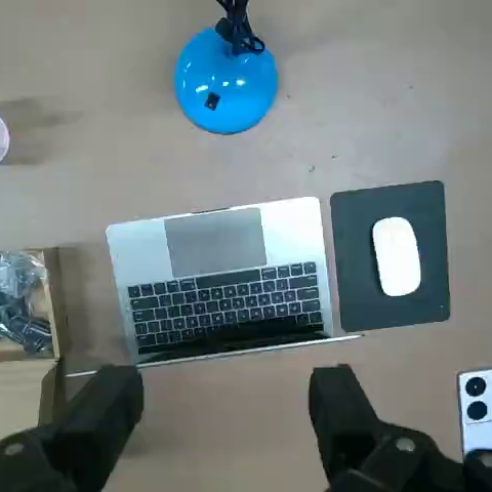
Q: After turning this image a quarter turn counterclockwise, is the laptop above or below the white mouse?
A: below
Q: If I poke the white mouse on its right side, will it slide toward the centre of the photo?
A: yes
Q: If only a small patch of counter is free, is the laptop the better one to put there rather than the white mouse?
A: no
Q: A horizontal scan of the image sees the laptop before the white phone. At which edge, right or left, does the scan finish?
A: right
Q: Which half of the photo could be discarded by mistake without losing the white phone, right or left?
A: left
